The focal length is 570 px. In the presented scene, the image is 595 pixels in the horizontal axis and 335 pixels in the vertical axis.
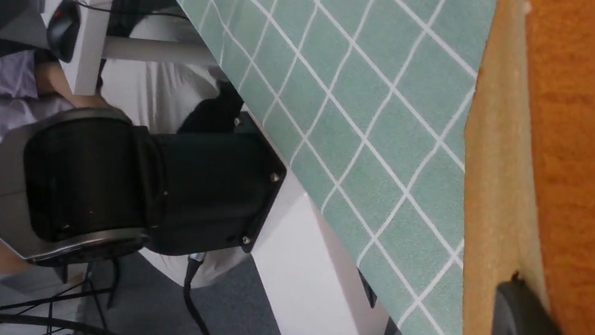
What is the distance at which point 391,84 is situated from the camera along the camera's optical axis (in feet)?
1.09

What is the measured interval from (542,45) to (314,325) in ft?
1.27

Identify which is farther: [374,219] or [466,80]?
[374,219]

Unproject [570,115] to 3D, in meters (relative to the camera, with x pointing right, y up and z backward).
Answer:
(0.050, 0.010, -0.101)

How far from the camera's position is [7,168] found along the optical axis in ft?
1.26

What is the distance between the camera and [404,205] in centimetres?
32.4

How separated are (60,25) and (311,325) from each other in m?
0.62

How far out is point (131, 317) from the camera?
2.50 meters

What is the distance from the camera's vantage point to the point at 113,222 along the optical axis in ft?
1.22

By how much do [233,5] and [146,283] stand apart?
205.1 cm

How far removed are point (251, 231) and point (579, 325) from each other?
1.286ft

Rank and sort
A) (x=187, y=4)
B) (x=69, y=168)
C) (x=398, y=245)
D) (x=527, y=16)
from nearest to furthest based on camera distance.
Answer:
(x=527, y=16)
(x=398, y=245)
(x=69, y=168)
(x=187, y=4)

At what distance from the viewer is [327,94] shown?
1.252 ft

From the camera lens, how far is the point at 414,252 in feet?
1.05

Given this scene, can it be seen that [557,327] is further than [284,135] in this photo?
No

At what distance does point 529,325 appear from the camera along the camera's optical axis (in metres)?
0.09

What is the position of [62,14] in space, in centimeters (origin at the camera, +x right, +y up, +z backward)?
(-33.4, 21.9, -84.8)

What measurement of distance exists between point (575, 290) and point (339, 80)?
293mm

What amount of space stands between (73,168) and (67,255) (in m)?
0.06

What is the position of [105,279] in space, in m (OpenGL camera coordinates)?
(-0.909, -0.531, -2.751)

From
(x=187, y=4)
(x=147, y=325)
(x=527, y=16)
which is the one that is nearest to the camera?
(x=527, y=16)

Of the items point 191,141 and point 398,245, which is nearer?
point 398,245

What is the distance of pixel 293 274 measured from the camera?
457 mm
